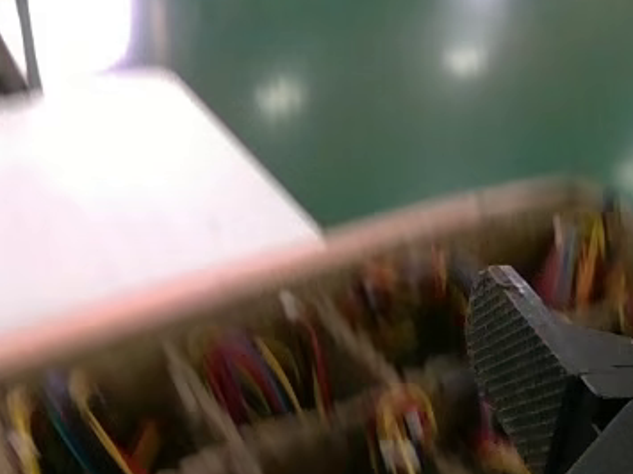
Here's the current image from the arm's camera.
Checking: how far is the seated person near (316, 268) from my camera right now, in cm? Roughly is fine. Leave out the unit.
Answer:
Not in view.
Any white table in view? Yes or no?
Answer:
Yes.
